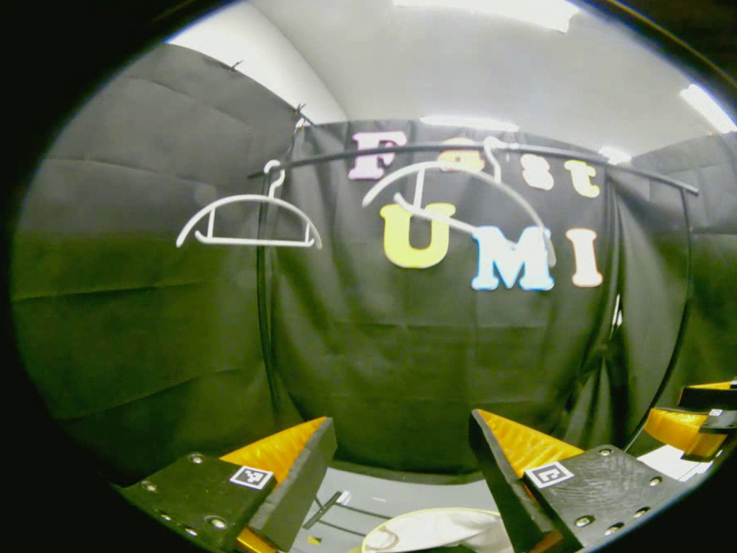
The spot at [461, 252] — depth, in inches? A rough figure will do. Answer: 39 inches
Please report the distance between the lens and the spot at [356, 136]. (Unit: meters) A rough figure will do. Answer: 1.06 meters
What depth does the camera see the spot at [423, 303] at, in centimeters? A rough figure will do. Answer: 103 centimeters
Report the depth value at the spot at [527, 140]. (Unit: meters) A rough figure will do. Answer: 0.87 meters
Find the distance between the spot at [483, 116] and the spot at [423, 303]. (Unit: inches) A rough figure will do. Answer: 43 inches
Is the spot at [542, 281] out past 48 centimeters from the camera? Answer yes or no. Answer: yes
